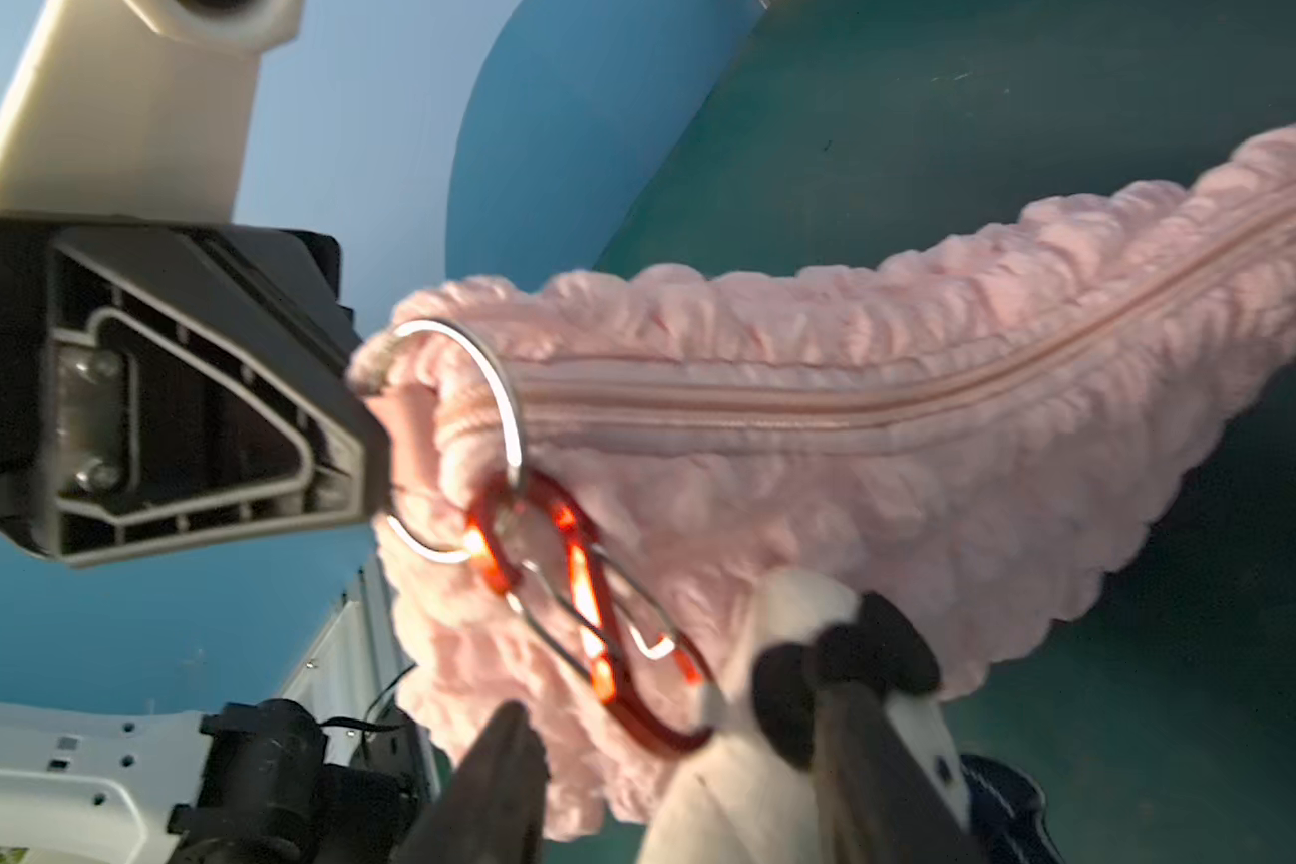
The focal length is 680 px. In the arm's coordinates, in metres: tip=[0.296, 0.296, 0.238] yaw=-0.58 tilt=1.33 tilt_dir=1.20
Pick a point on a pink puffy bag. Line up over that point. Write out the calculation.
Pink puffy bag: pixel (933, 428)
Spot straight below the gripper: (693, 767)
Error right in the image ≈ 0.039 m
Error up in the image ≈ 0.066 m
Image right, in the arm's axes = (cos(yaw), sin(yaw)) = (cos(-0.58), sin(-0.58)) = (0.836, -0.548)
Image up, in the arm's axes = (-sin(yaw), cos(yaw)) = (0.548, 0.836)
Move = error right × image right + error up × image up = 0.039 × (0.836, -0.548) + 0.066 × (0.548, 0.836) = (0.069, 0.034) m
New position = tip + move = (0.296, 0.296) + (0.069, 0.034) = (0.365, 0.330) m
Length of the move = √(0.069² + 0.034²) = 0.077 m
Already lined up (within 0.02 m)? 0.077 ≥ 0.02, so no
